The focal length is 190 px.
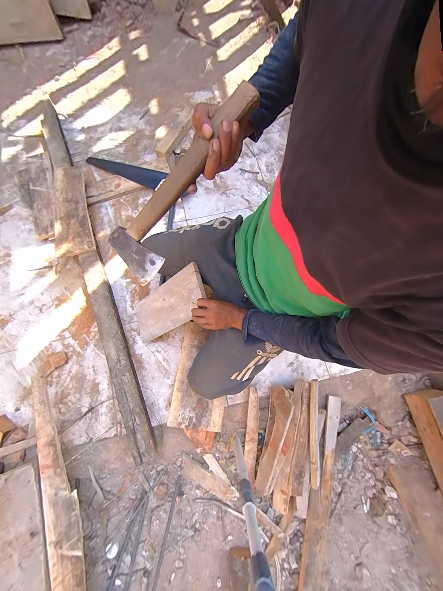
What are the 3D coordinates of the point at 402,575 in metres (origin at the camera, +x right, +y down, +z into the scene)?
(0.626, 0.966, 0.672)

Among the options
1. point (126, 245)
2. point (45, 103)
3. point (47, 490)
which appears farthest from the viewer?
point (45, 103)

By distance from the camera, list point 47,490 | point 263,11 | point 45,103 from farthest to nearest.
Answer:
point 263,11
point 45,103
point 47,490

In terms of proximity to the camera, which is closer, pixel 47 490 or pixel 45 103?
pixel 47 490

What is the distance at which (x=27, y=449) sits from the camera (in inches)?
26.16

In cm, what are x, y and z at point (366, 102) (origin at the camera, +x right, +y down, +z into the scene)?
(10.4, -13.9, 14.0)

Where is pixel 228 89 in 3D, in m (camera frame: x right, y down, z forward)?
(0.040, -1.139, 1.079)

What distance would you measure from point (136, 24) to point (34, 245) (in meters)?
1.437

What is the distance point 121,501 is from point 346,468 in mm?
834

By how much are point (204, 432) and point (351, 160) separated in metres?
0.801

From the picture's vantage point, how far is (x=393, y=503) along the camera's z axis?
72.4cm

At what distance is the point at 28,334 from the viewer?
0.759 m

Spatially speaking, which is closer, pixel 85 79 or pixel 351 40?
pixel 351 40

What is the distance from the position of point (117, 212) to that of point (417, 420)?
1.454 m

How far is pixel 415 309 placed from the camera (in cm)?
17.6

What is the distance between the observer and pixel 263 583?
11.10 inches

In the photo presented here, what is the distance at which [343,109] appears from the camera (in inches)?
6.29

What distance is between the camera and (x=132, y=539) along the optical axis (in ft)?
2.187

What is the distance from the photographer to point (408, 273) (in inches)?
6.52

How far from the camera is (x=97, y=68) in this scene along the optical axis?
110.0 cm

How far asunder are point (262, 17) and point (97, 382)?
214.0 centimetres

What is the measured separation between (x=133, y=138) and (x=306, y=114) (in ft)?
3.642

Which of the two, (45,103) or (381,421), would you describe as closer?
(381,421)
